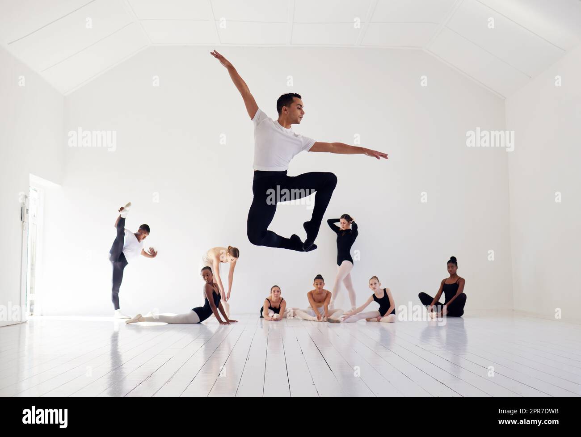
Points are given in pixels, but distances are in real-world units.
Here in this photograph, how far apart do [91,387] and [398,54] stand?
723 cm

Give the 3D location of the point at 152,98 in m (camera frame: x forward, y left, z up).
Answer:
(8.14, 2.17, 1.89)

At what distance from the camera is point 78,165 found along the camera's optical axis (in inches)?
314

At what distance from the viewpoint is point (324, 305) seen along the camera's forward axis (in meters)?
6.95

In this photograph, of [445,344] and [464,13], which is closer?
[445,344]

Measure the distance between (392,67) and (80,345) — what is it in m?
6.29

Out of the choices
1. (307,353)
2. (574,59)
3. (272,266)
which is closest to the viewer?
(307,353)

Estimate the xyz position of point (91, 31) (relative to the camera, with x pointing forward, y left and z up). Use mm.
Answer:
(7016, 2697, 2528)

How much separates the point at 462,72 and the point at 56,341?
7016 mm

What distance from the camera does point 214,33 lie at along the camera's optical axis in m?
7.83

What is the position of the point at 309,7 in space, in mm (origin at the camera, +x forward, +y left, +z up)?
(7129, -261, 2901)

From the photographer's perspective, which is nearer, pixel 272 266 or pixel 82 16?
pixel 82 16

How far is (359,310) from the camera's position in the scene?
6.79 metres

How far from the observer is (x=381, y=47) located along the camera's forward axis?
27.3 ft

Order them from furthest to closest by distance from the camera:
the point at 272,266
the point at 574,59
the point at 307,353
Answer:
the point at 272,266 > the point at 574,59 > the point at 307,353

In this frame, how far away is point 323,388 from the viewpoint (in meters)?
2.71

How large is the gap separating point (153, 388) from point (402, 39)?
6958mm

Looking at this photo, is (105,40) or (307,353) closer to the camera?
(307,353)

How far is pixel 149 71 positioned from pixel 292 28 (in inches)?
92.8

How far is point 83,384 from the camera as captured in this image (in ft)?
9.11

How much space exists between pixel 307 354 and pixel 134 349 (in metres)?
1.43

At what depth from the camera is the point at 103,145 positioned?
8.05 meters

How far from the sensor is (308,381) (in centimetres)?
288
